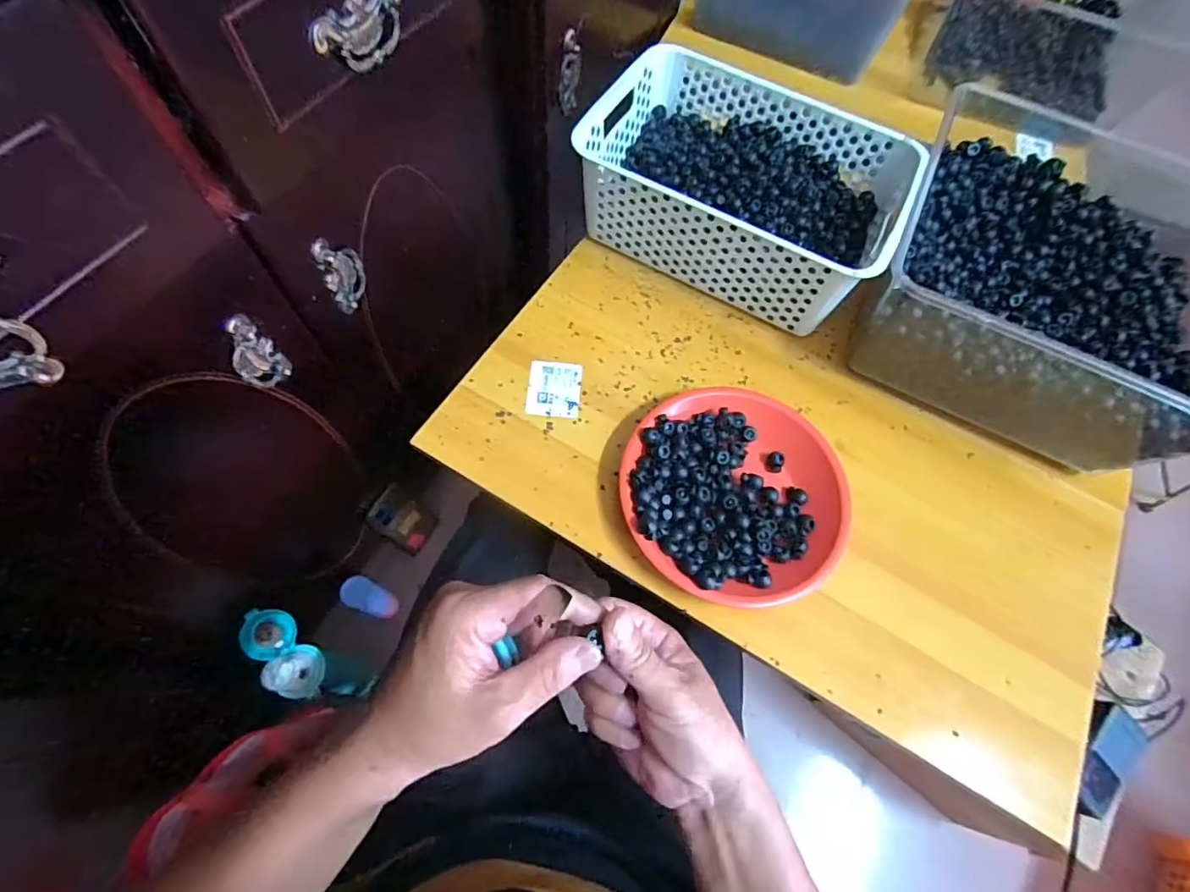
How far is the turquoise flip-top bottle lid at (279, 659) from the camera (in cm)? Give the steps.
Edge pixels: (245, 614), (316, 697)
True size ≈ 13.2 cm
Size in the image = √((316 - 245)² + (697 - 614)²) = 109 px
Focal length ≈ 540 px
Depth = focal length × true size / size in the image = 540 × 13.2 / 109 = 65.4 cm
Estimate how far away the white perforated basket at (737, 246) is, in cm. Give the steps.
Edge pixels: (573, 126), (893, 251)
True size ≈ 36.2 cm
Size in the image = √((893 - 573)² + (251 - 126)²) = 344 px
Depth = focal length × true size / size in the image = 540 × 36.2 / 344 = 56.8 cm
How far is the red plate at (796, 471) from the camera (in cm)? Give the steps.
Edge pixels: (618, 497), (850, 497)
True size ≈ 20.2 cm
Size in the image = 850 - 618 = 232 px
Depth = focal length × true size / size in the image = 540 × 20.2 / 232 = 47.0 cm
